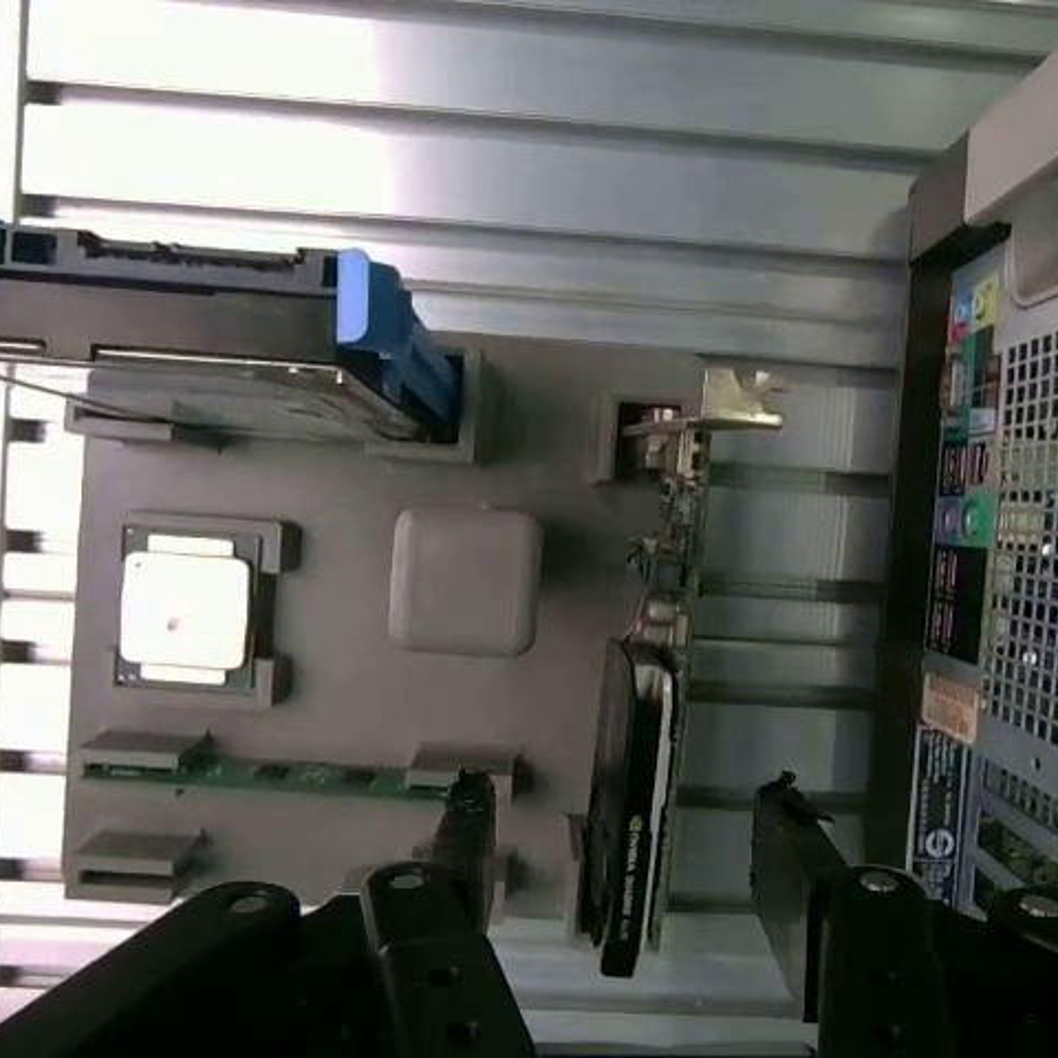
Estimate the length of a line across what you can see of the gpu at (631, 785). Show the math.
Real span ≈ 9.5 cm
Opposite edges: (611, 977), (646, 642)
Apparent span = √((646 − 611)² + (977 − 642)²) = 337 px
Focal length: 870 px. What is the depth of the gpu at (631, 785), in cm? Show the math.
Distance from the camera = focal length × real span / apparent span = 870 × 9.5 / 337 = 24.5 cm
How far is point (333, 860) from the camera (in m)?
0.310
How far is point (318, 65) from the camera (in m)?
0.308
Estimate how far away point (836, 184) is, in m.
0.313
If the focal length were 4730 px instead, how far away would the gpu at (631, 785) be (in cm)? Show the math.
Distance from the camera = focal length × real span / apparent span = 4730 × 9.5 / 337 = 133.3 cm
